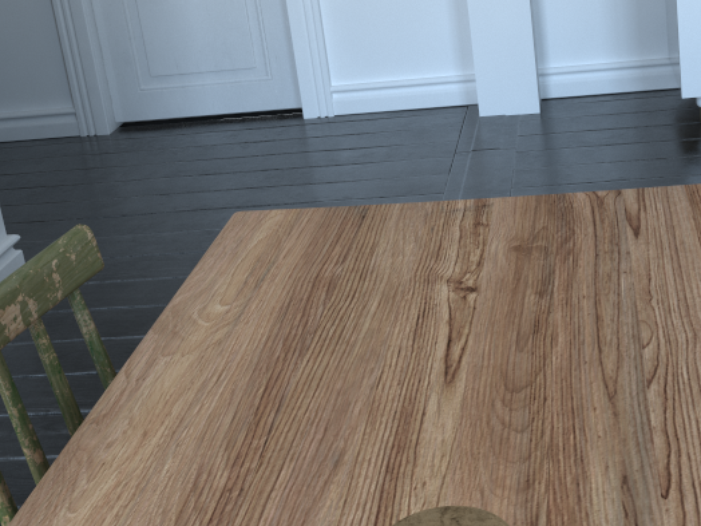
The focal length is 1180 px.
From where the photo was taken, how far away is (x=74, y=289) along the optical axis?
1265mm

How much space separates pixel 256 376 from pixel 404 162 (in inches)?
112

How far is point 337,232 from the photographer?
4.82 feet

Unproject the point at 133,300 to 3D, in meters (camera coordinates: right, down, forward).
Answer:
(-0.57, 0.09, 3.20)

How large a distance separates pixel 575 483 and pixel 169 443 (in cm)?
36

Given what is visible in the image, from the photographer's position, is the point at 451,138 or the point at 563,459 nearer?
the point at 563,459

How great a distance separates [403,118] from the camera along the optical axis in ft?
14.5

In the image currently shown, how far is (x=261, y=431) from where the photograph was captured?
3.48ft

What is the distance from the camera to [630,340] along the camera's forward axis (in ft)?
3.65

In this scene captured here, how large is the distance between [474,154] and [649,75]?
0.88 meters

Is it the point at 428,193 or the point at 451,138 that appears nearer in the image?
the point at 428,193

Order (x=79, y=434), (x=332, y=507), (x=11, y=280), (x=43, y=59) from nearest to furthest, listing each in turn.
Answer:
(x=332, y=507), (x=79, y=434), (x=11, y=280), (x=43, y=59)

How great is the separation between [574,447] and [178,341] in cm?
46

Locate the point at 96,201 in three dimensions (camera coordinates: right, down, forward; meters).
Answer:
(-0.84, -0.21, 4.02)

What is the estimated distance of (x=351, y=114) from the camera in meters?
4.57

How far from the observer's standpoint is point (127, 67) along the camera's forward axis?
4.73 m

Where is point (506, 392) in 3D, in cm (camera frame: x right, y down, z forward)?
(14, 11, 106)

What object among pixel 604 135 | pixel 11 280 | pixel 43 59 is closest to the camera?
pixel 11 280

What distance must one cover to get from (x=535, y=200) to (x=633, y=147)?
2.40 m

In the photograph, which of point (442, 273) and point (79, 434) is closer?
point (79, 434)

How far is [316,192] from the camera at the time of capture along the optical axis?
3.79 meters

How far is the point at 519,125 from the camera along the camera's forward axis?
415cm

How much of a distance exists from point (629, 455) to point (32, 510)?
478mm
